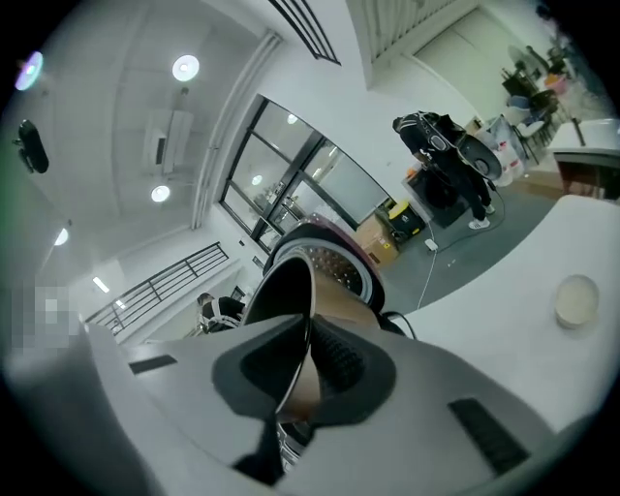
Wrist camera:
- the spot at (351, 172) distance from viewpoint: 8.9 feet
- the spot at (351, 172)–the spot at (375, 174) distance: 1.7 feet
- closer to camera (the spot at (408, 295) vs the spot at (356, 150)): the spot at (408, 295)
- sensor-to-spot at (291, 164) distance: 10.1 feet
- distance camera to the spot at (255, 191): 12.6 feet
